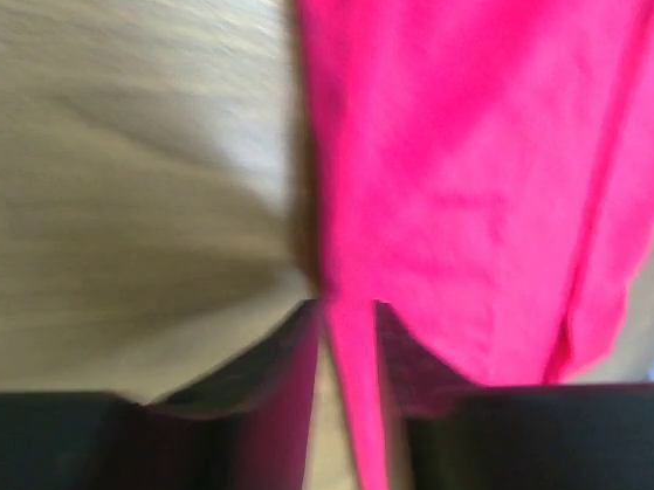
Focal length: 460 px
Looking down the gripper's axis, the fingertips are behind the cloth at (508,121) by 7.5 cm.
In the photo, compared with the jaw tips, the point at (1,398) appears lower.
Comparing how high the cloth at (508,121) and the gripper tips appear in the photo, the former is higher.
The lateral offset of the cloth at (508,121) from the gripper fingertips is 6.3 cm to the right.
